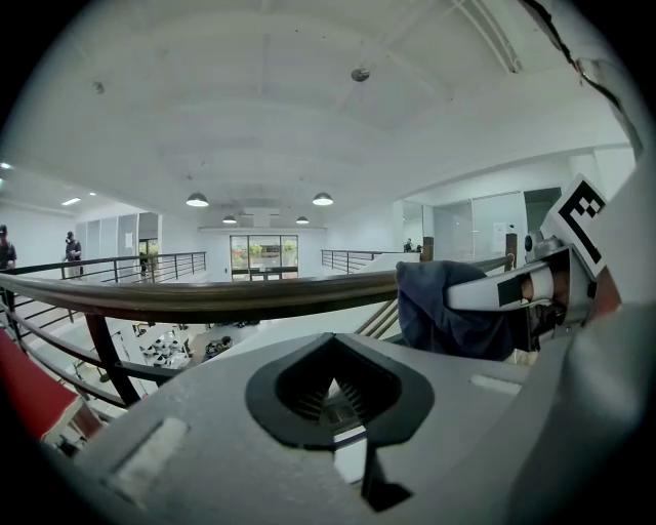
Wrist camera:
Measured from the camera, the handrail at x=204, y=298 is 24.9 cm away.
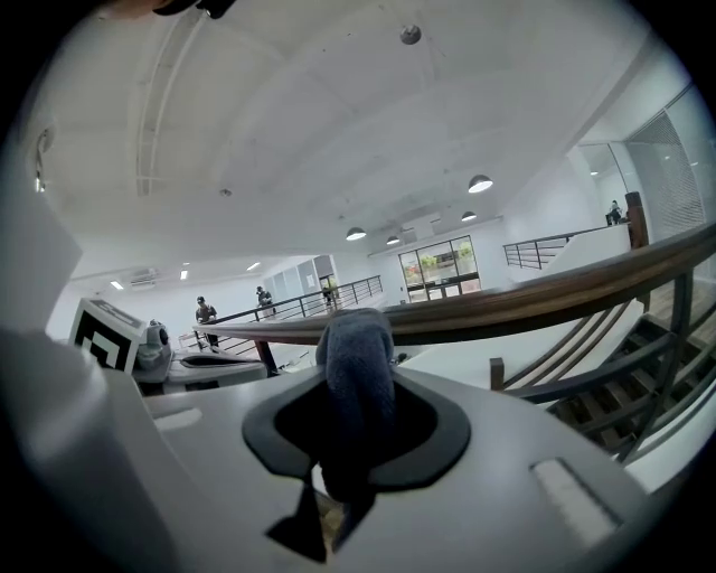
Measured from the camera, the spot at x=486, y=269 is 622.4 cm away.
